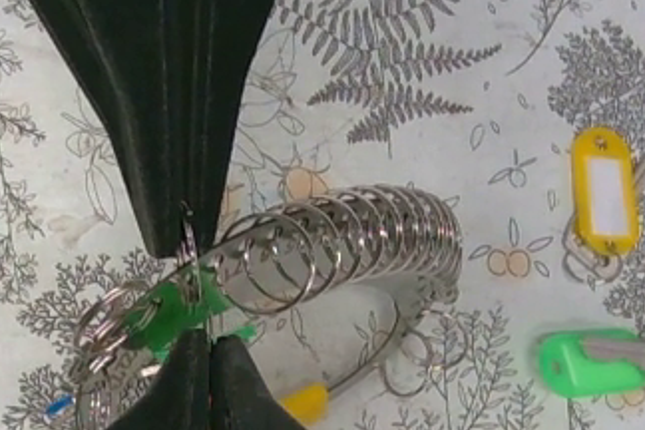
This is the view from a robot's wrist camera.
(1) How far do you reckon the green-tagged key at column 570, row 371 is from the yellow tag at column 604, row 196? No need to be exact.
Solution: 66mm
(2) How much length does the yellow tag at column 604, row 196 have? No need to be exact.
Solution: 48mm
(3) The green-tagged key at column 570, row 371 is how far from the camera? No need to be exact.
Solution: 259mm
